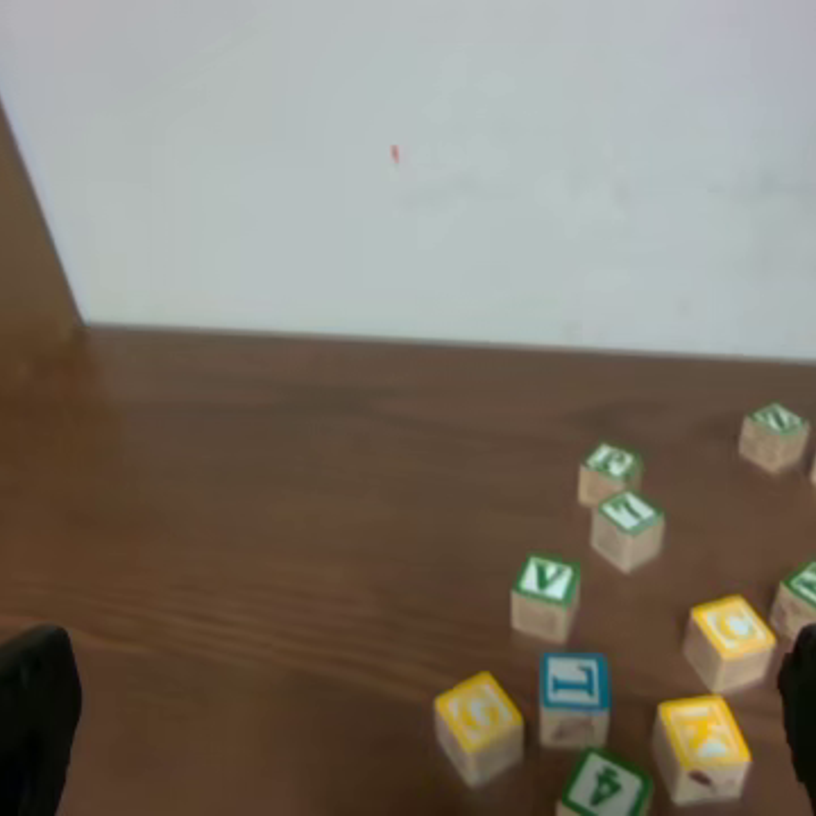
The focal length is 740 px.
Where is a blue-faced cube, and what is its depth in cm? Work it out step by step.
Pixel: (576, 703)
Endpoints: (575, 656), (575, 746)
Size in pixels = 746 - 656 = 90 px
True size ~ 4.0 cm
Distance = focal length * true size / size in pixels = 740 * 4.0 / 90 = 32.9 cm
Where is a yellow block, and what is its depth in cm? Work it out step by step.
Pixel: (479, 715)
Endpoints: (449, 728), (505, 696)
Size in pixels = sqrt((505 - 449)**2 + (728 - 696)**2) = 64 px
True size ~ 2.9 cm
Distance = focal length * true size / size in pixels = 740 * 2.9 / 64 = 33.5 cm
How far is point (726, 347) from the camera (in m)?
0.606
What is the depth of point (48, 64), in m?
0.603
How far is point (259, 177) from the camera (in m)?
0.618
